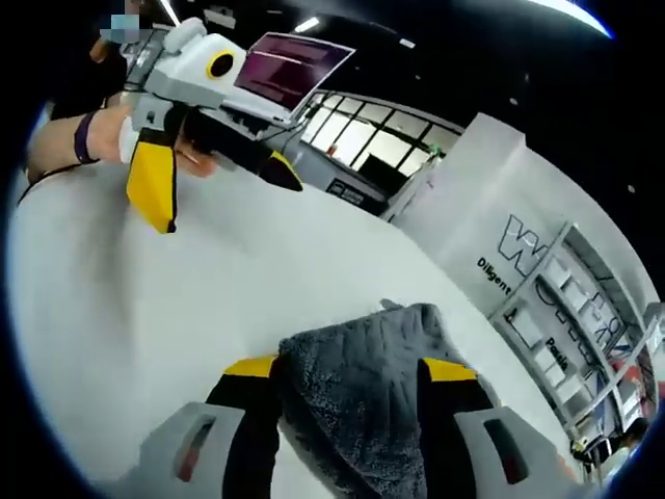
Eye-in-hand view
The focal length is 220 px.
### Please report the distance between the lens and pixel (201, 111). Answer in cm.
Roughly 12.6 cm from the viewpoint.

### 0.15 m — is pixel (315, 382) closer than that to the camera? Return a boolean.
true

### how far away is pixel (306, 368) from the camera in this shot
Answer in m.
Maybe 0.104 m.

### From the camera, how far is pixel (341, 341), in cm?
It's roughly 12.7 cm from the lens.

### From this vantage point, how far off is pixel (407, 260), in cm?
The camera is 60.8 cm from pixel (407, 260).

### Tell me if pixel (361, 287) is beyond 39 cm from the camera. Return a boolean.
false

